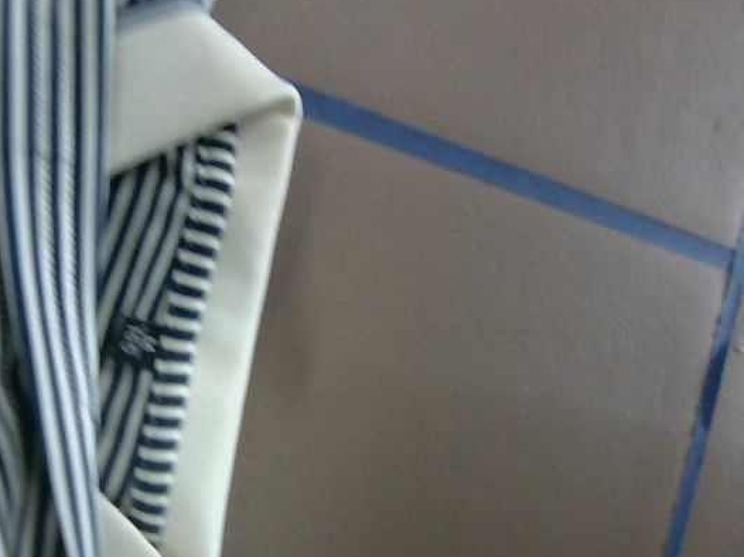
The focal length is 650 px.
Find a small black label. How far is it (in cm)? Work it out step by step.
Position in the image: (132, 339)
Edges: (109, 333), (157, 351)
Span in the image = √((157 - 109)² + (351 - 333)²) = 51 px
Actual span ≈ 1.5 cm
Distance from the camera = focal length × actual span / span in the image = 650 × 1.5 / 51 = 19.1 cm
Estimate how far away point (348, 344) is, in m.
0.231
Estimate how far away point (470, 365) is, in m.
0.249
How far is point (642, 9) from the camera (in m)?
0.262
